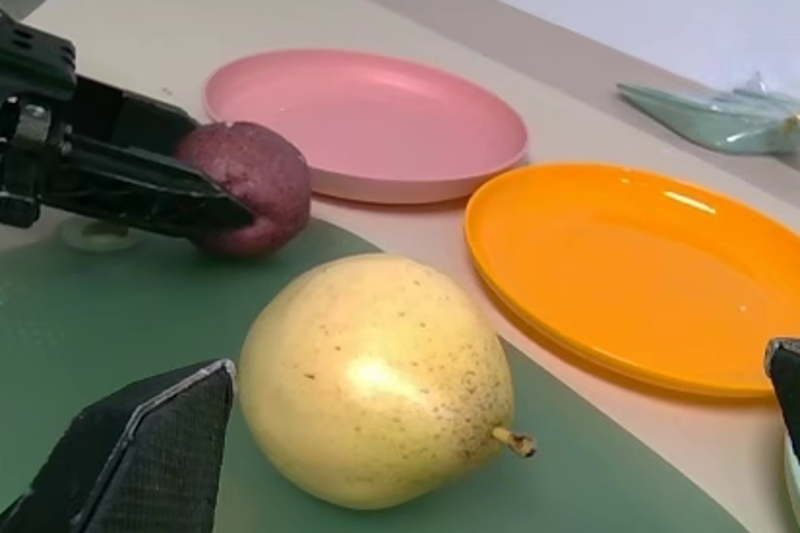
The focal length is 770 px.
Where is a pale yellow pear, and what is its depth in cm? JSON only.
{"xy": [378, 384], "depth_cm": 19.1}
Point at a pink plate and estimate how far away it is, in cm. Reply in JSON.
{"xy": [390, 130], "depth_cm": 47.3}
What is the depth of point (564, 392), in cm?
30.0
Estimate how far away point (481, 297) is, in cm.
34.6
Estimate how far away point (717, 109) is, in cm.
57.5
